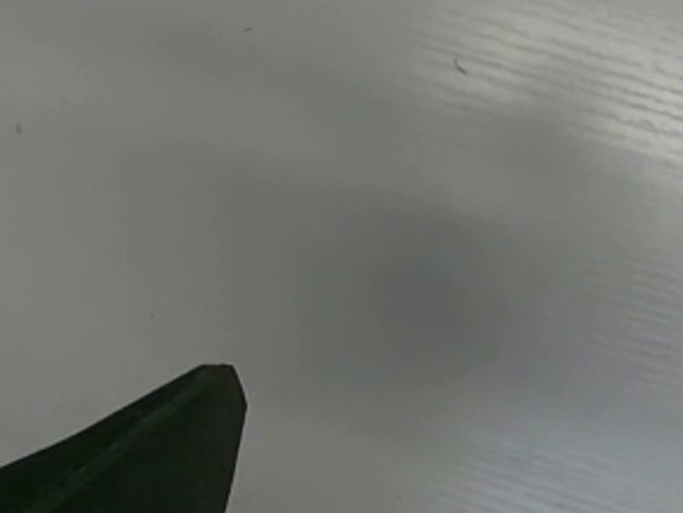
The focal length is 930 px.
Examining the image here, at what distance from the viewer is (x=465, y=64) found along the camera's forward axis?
12.43 inches

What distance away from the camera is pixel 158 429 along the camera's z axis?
0.122 meters

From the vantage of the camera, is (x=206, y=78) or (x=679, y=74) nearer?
(x=679, y=74)

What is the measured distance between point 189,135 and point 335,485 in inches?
5.45

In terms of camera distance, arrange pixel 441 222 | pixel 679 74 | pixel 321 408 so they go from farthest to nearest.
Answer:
pixel 321 408
pixel 441 222
pixel 679 74

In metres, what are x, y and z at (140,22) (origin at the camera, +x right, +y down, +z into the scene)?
(-0.068, -0.081, 0.339)

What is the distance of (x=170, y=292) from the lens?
0.353m

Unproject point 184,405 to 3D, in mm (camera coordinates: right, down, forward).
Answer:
(-21, 20, 131)

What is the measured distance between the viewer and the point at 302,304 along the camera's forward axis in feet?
1.123

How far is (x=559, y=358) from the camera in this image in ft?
1.064

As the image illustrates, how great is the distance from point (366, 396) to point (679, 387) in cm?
11.3

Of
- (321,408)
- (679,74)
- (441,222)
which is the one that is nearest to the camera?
(679,74)

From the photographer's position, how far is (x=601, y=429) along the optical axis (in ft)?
1.065

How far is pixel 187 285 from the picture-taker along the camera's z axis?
0.351m

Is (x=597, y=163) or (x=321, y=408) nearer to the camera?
(x=597, y=163)

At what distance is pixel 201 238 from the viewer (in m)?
0.347

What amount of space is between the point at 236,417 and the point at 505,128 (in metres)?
0.189

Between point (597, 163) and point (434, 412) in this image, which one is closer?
point (597, 163)

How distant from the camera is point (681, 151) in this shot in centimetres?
30.3

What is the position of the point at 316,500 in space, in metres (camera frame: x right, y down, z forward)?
(-0.008, 0.091, 0.354)

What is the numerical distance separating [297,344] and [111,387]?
2.88 inches

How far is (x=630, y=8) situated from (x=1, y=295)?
0.819ft

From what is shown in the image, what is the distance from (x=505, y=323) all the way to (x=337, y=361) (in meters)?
0.063
